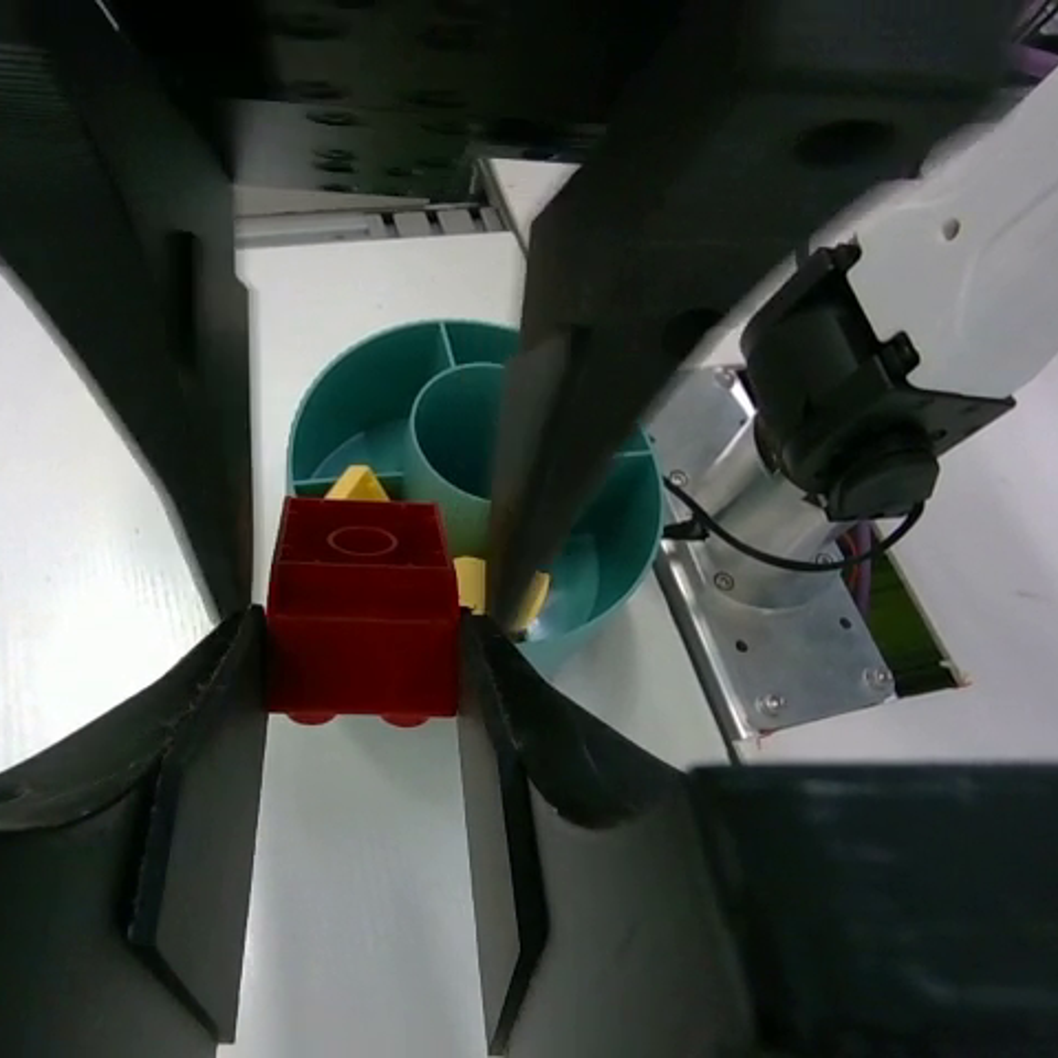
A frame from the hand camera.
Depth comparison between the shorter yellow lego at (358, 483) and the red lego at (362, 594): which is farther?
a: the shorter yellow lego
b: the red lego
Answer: a
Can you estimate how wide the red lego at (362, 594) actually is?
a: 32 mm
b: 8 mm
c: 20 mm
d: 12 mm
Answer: a
